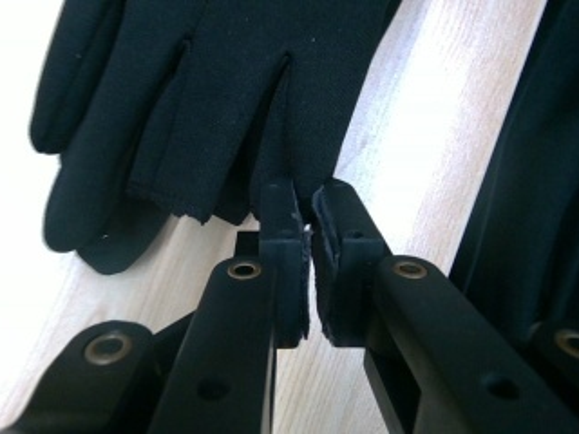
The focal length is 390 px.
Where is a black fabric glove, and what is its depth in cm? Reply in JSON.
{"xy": [198, 93], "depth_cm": 13.4}
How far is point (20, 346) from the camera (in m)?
0.145
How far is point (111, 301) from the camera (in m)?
0.148
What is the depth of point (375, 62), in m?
0.159
